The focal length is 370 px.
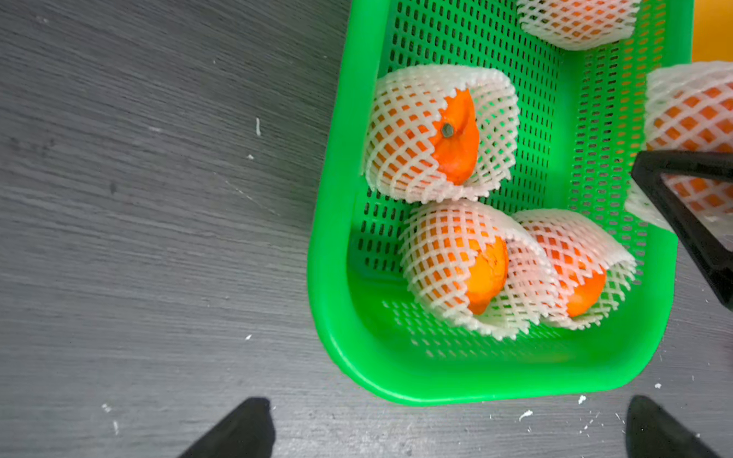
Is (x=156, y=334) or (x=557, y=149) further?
(x=557, y=149)

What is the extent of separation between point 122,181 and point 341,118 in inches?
5.16

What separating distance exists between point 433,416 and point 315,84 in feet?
0.80

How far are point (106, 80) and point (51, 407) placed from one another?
15.2 cm

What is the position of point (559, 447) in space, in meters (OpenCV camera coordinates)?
(0.186, 0.197, 0.330)

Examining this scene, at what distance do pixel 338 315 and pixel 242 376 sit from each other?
0.12m

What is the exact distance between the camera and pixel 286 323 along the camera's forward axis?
0.811ft

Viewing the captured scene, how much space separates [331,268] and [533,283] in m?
0.13

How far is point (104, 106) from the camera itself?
0.22 metres

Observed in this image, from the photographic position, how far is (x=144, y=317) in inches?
8.81

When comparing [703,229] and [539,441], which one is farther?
[539,441]

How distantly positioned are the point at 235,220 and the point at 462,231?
0.13 metres

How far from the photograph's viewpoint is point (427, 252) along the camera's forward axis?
0.22 metres

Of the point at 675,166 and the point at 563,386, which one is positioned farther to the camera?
the point at 563,386

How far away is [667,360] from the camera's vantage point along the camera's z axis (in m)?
0.39

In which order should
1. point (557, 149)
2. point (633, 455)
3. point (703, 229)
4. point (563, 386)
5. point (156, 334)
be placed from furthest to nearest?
point (557, 149), point (156, 334), point (563, 386), point (703, 229), point (633, 455)

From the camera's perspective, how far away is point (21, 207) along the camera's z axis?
0.21 m

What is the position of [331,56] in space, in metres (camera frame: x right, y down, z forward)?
(-0.021, -0.109, 0.251)

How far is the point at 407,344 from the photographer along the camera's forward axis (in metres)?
0.19

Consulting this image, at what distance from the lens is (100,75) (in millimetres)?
215

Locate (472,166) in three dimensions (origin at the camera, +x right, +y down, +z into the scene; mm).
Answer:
(63, -34, 204)

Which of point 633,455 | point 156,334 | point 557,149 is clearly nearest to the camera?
point 633,455

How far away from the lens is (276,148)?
242 millimetres
